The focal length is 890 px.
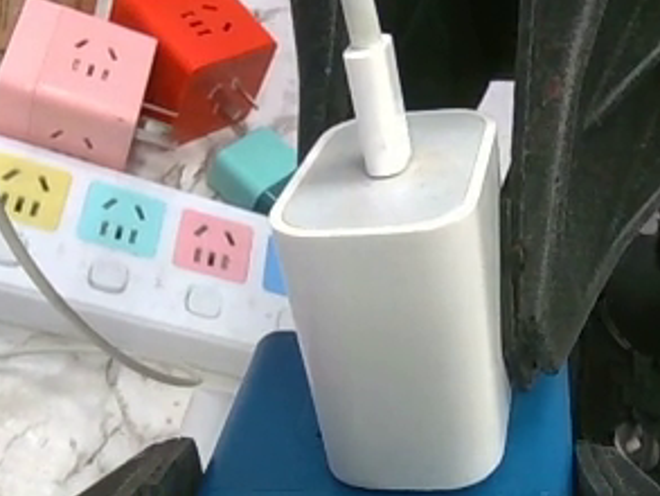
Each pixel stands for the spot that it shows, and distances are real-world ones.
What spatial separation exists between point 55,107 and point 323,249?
322 millimetres

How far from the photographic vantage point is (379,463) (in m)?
0.12

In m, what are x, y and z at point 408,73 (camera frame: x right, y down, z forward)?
(0.014, -0.031, 0.161)

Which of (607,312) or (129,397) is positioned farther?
(607,312)

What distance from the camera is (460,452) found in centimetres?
11.9

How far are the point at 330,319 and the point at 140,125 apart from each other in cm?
38.3

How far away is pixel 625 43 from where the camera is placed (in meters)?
0.14

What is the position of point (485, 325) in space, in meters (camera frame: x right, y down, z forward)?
(0.021, 0.010, 0.116)

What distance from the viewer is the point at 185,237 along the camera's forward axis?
0.42m

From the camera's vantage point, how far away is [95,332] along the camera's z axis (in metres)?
0.38

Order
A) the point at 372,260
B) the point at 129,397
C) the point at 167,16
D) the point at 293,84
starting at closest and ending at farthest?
1. the point at 372,260
2. the point at 129,397
3. the point at 167,16
4. the point at 293,84

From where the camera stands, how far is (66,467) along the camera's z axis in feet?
1.20

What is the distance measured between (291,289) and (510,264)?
34mm

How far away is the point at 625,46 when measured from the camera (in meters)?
0.14

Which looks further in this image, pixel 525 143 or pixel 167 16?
pixel 167 16

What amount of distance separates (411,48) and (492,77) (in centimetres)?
3.7

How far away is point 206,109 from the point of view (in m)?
0.47

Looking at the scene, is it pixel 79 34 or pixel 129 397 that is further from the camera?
pixel 79 34

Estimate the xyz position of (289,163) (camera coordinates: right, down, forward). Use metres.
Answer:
(-0.020, -0.043, 0.473)

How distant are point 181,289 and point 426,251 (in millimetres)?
305

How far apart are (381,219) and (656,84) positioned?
7.7 cm

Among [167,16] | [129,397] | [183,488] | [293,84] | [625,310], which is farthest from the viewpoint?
[293,84]

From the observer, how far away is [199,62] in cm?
44.3
